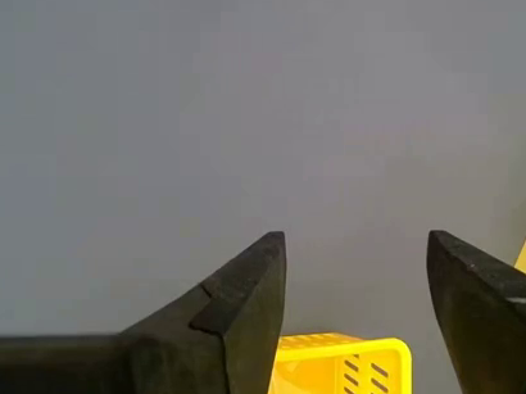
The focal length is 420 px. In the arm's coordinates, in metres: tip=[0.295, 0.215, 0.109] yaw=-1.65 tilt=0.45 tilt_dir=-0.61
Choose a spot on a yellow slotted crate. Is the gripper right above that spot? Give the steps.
Yellow slotted crate: at (336, 367)
Going straight down, the gripper lands at: (290, 218)
Gap right in the image ≈ 0.025 m
Gap up in the image ≈ -0.080 m
Image right, in the arm's axes = (cos(yaw), sin(yaw)) = (cos(-1.65), sin(-1.65)) = (-0.079, -0.997)
Image up, in the arm's axes = (-sin(yaw), cos(yaw)) = (0.997, -0.079)
Move = gap right × image right + gap up × image up = 0.025 × (-0.079, -0.997) + (-0.080) × (0.997, -0.079) = (-0.082, -0.019) m
Goal = tip + move = (0.295, 0.215) + (-0.082, -0.019) = (0.213, 0.196) m
Length of the move = √((-0.082)² + (-0.019)²) = 0.084 m
Lined up (within 0.02 m)? 0.084 ≥ 0.02, so no
